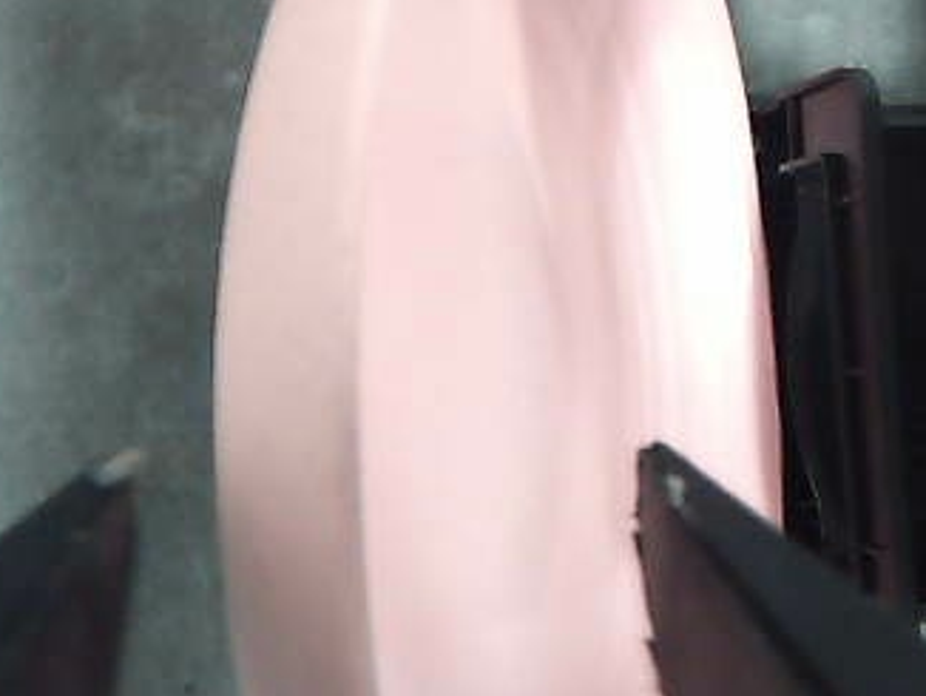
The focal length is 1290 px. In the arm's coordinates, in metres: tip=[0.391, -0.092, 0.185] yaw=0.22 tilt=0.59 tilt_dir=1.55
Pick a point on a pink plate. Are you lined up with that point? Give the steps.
Pink plate: at (495, 242)
Going straight down, the gripper lands at: (398, 490)
Error right in the image ≈ 0.032 m
Error up in the image ≈ 0.039 m
Image right, in the arm's axes = (cos(yaw), sin(yaw)) = (cos(0.22), sin(0.22)) = (0.976, 0.218)
Image up, in the arm's axes = (-sin(yaw), cos(yaw)) = (-0.218, 0.976)
Move = error right × image right + error up × image up = 0.032 × (0.976, 0.218) + 0.039 × (-0.218, 0.976) = (0.023, 0.045) m
New position = tip + move = (0.391, -0.092) + (0.023, 0.045) = (0.414, -0.047) m
Length of the move = √(0.023² + 0.045²) = 0.051 m
Lined up (within 0.02 m)? 0.051 ≥ 0.02, so no
